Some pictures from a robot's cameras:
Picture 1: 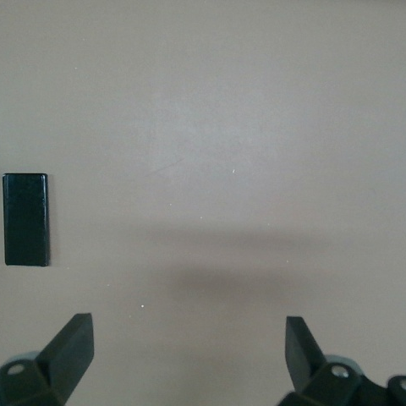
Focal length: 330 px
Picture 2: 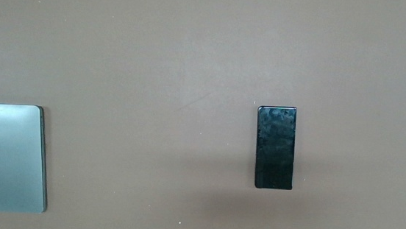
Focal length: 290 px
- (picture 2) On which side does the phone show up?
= right
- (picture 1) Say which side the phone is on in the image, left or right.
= left
